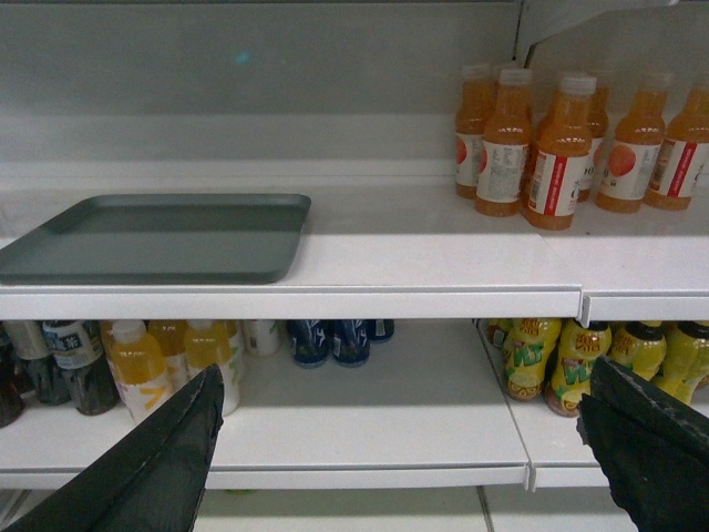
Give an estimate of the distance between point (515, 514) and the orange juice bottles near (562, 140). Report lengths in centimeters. 66.7
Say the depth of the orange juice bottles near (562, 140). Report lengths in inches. 22.3
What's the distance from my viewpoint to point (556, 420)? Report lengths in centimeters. 69.4
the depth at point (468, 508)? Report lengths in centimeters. 83.4
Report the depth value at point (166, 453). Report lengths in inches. 2.9
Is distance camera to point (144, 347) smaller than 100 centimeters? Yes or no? yes
